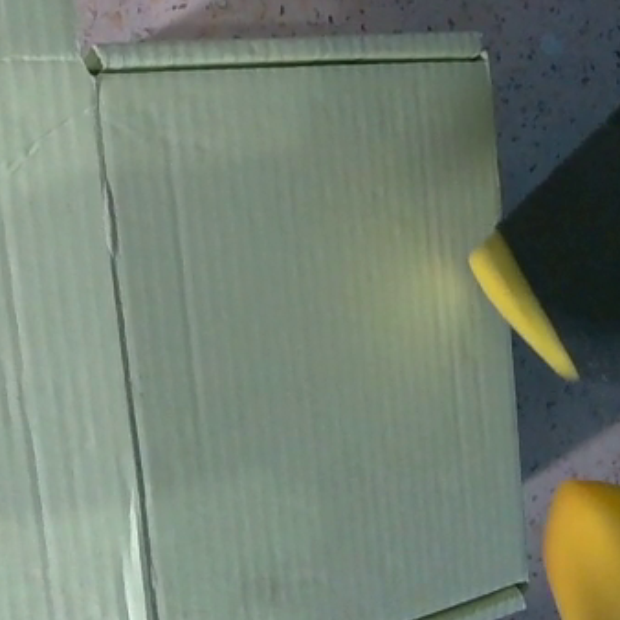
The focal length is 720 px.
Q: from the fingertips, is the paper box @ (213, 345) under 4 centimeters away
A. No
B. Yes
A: A
